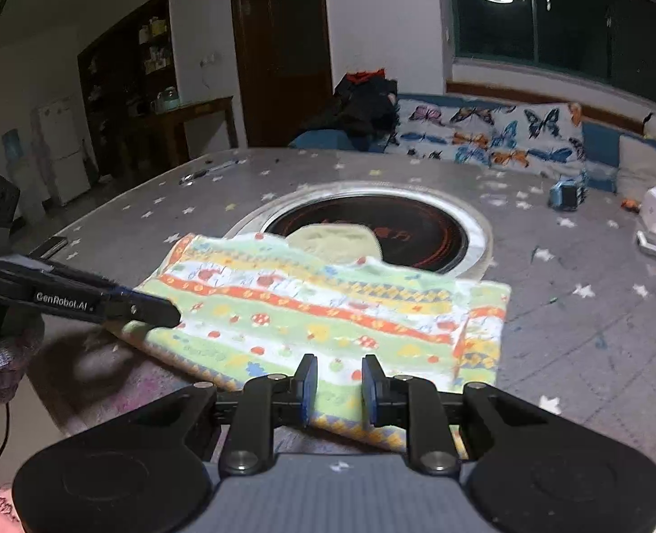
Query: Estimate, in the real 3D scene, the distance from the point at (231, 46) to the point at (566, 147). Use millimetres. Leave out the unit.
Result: 2606
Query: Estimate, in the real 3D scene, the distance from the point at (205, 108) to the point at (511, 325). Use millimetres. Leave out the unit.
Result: 2773
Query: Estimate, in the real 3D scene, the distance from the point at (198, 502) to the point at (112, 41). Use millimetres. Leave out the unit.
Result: 4750
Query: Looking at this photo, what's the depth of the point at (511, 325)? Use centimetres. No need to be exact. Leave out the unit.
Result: 23
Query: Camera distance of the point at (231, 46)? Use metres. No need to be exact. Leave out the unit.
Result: 2.31
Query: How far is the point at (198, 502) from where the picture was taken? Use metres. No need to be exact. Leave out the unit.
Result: 0.04
